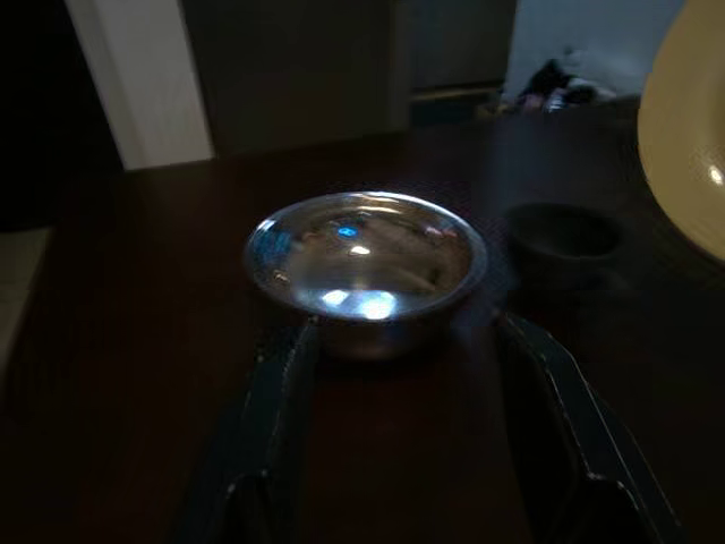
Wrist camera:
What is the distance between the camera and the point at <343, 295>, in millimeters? 330 mm
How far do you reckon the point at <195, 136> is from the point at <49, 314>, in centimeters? 67.5 cm
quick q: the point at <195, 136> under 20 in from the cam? No
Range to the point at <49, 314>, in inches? 13.9 in
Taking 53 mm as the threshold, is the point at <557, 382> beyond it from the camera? Yes
